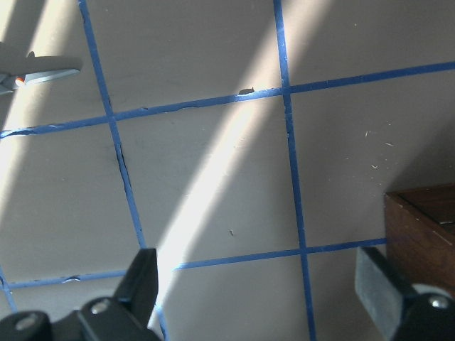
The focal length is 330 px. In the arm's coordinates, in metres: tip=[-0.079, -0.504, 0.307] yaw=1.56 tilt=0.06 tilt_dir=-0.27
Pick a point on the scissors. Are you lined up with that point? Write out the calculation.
Scissors: at (10, 82)
Spot straight below the gripper: (249, 140)
Gap right in the picture ≈ -0.313 m
Gap up in the picture ≈ 0.083 m
Picture right, in the arm's axes = (cos(yaw), sin(yaw)) = (cos(1.56), sin(1.56)) = (0.011, 1.000)
Picture up, in the arm's axes = (-sin(yaw), cos(yaw)) = (-1.000, 0.011)
Move = gap right * picture right + gap up * picture up = -0.313 * (0.011, 1.000) + 0.083 * (-1.000, 0.011) = (-0.086, -0.312) m
Goal = tip + move = (-0.079, -0.504) + (-0.086, -0.312) = (-0.165, -0.816) m
Length of the move = sqrt((-0.086)^2 + (-0.312)^2) = 0.324 m
Lined up (within 0.02 m)? 0.324 >= 0.02, so no
